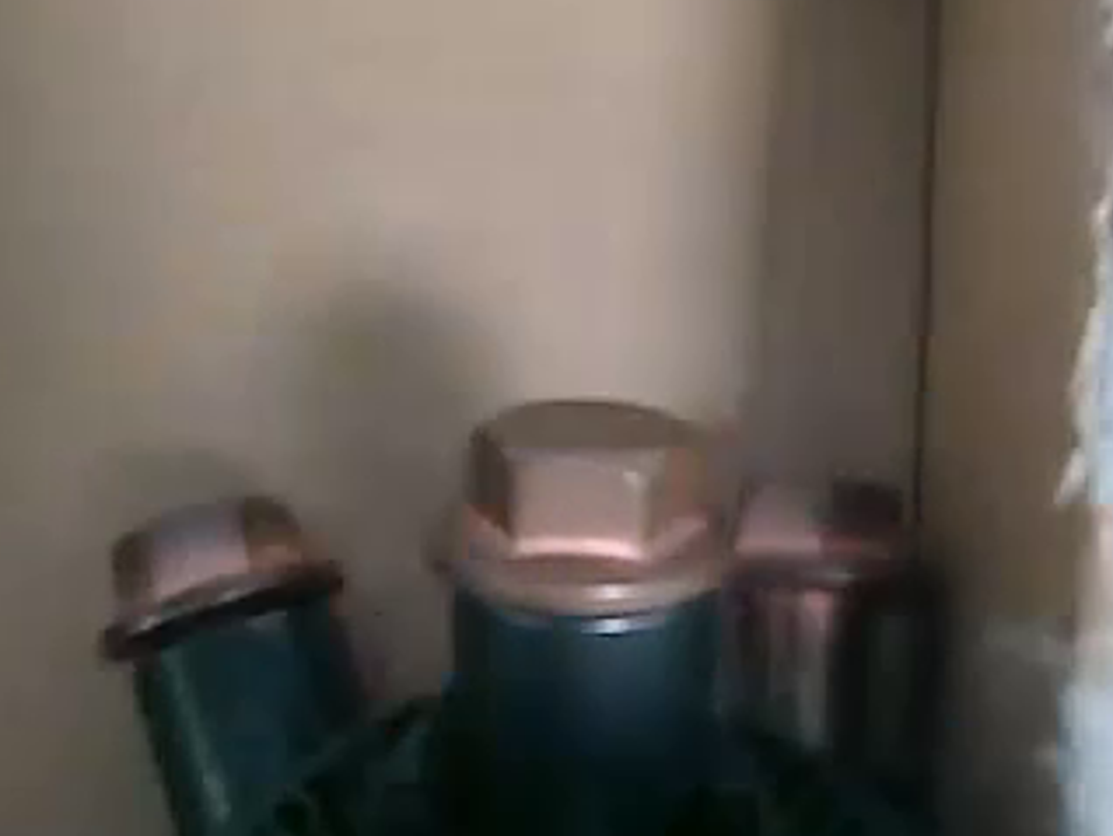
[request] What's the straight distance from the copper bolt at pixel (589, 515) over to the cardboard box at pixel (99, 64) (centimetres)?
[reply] 9.1 centimetres
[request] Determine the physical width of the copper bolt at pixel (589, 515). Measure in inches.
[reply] That'd be about 0.7 inches.
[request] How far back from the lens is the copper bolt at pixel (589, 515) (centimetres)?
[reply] The depth is 10.5 centimetres.
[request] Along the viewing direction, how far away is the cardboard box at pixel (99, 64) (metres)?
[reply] About 0.164 metres.
